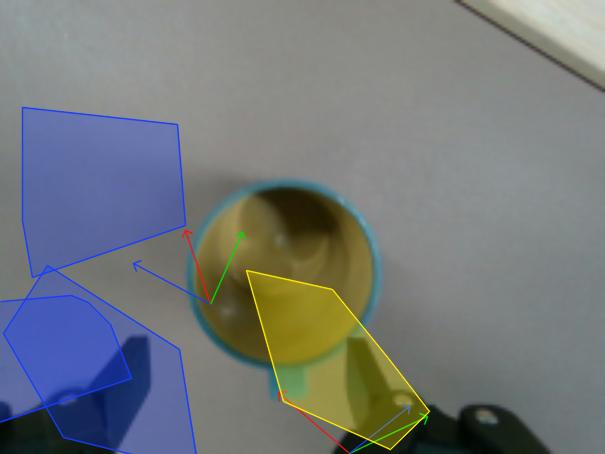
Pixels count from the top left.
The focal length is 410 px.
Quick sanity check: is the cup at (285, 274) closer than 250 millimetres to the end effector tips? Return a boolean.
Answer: true
